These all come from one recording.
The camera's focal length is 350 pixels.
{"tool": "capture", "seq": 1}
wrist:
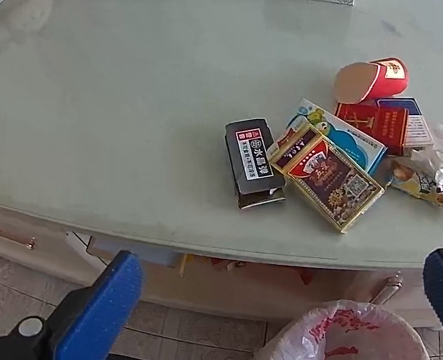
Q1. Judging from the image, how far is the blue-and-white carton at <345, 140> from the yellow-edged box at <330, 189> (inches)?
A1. 2.3 in

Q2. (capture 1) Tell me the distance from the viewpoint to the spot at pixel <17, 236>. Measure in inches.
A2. 26.2 in

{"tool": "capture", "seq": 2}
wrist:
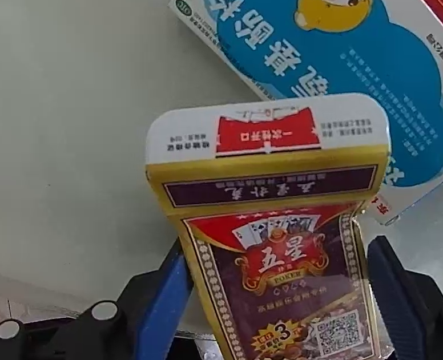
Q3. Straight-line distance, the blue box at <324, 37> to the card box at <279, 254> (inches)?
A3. 2.6 in

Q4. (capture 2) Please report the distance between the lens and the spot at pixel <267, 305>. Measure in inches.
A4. 4.3 in

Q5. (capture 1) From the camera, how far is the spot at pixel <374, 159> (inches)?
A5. 13.4 in

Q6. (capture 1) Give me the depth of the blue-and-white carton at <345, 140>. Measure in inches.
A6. 14.0 in

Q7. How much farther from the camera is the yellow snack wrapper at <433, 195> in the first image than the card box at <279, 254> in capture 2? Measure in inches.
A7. 8.8 in

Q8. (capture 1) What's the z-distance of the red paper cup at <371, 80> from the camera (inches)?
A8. 14.7 in

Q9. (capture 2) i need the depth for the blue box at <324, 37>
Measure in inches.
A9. 3.7 in

